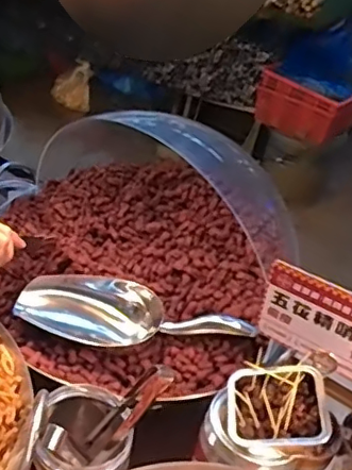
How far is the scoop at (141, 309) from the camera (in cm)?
72.8
